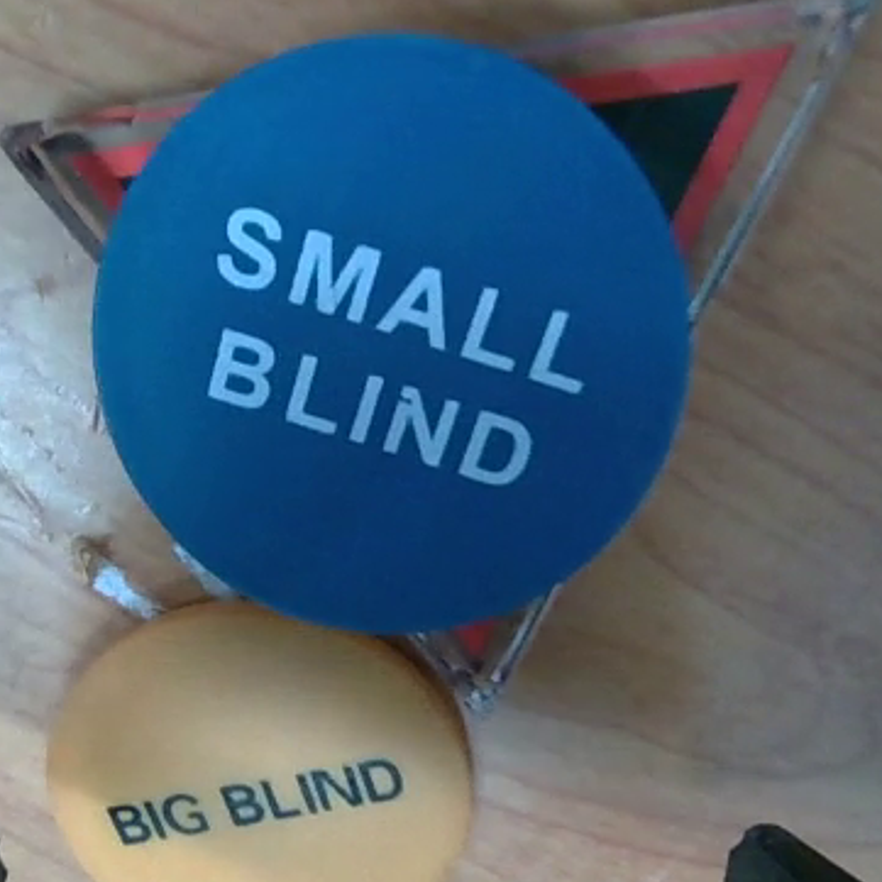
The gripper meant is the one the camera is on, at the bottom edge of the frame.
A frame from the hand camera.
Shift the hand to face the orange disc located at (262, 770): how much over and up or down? left 1.2cm, up 0.1cm
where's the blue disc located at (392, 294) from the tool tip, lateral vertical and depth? right 0.1cm, up 5.5cm, forward 0.5cm
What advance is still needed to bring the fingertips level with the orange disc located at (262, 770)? 1.1cm
